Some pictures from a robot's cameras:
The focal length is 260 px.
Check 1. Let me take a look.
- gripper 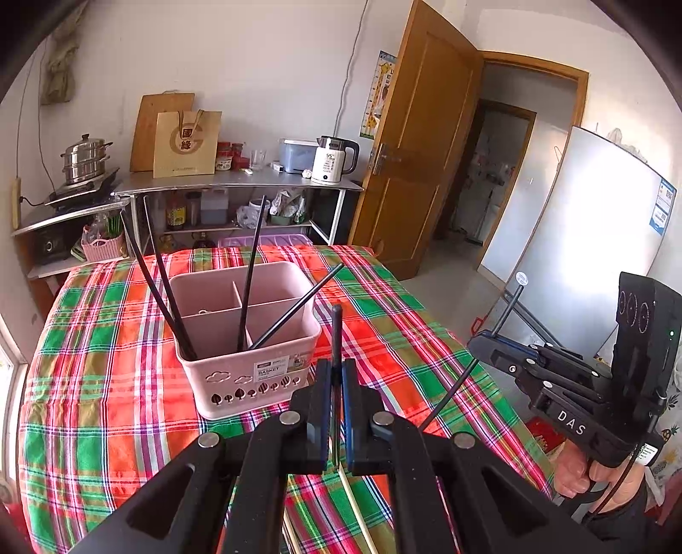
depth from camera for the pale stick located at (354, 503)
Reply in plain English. Estimated at 216 millimetres.
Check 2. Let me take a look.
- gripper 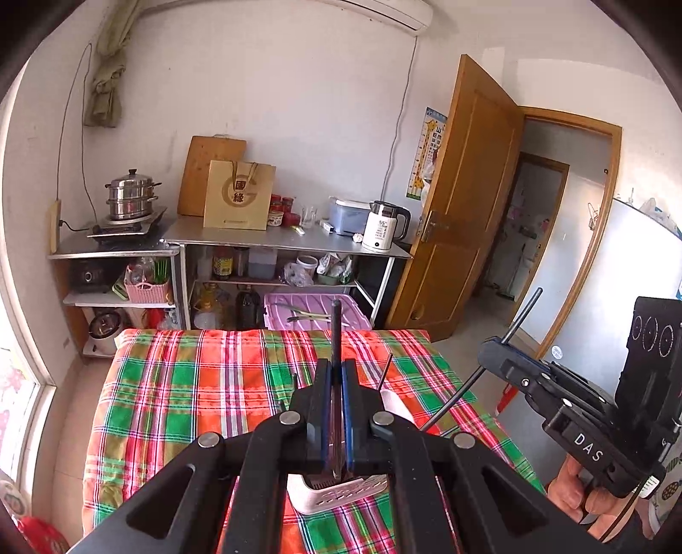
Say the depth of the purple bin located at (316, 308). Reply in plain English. Maybe 1422 millimetres.
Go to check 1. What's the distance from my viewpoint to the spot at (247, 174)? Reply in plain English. 1125 millimetres.
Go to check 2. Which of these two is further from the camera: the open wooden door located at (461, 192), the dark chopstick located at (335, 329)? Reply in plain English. The open wooden door is further.
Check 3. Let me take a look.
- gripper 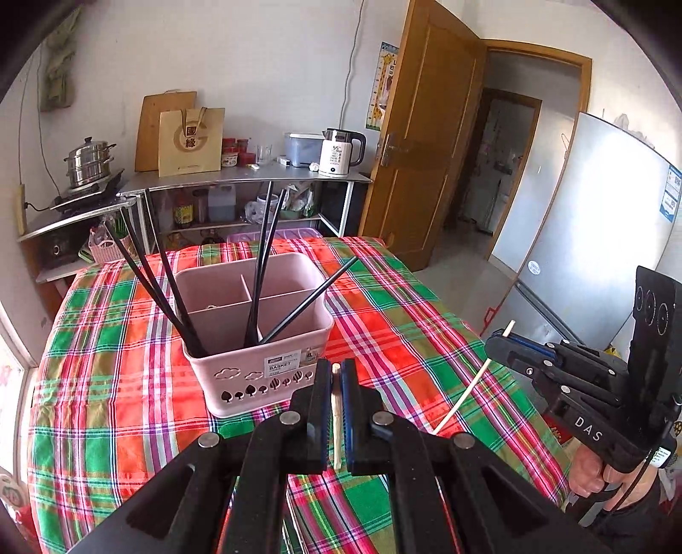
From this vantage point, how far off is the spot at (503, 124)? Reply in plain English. 2370 millimetres.
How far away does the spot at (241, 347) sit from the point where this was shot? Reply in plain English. Looks like 264 millimetres.
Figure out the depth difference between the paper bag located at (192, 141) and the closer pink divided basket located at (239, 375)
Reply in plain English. Depth difference is 654 millimetres.
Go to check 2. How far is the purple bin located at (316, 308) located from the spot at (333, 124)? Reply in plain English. Approximately 1058 millimetres.
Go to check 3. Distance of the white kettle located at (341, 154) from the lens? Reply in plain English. Approximately 1076 millimetres.
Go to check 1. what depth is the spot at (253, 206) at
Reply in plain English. I'd say 1372 millimetres.
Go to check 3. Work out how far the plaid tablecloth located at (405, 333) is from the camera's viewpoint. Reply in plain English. The depth is 416 millimetres.
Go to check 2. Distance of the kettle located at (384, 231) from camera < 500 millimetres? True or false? false
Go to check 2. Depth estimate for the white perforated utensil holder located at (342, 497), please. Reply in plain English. It's roughly 272 millimetres from the lens.
